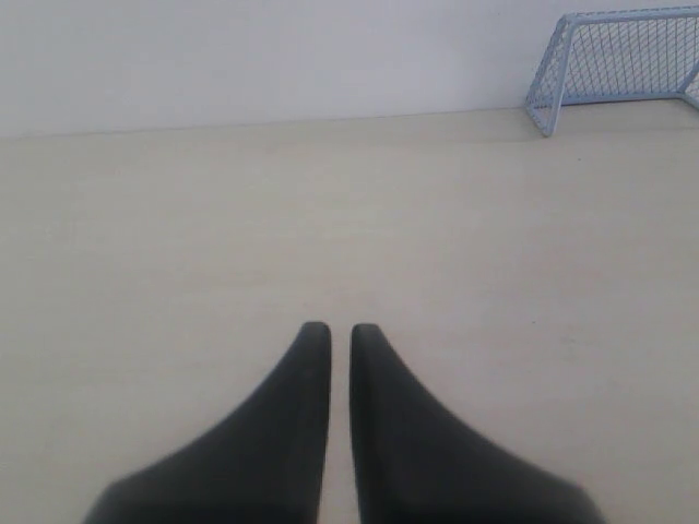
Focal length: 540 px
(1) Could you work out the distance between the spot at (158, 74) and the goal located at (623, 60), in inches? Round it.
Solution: 21 inches.
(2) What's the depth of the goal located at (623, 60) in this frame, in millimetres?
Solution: 615 millimetres.
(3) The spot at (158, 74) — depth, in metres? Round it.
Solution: 0.64 metres.
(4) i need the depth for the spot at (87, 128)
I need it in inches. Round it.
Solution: 27 inches.
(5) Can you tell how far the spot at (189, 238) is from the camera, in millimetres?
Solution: 484 millimetres.
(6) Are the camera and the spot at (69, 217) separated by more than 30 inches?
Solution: No.
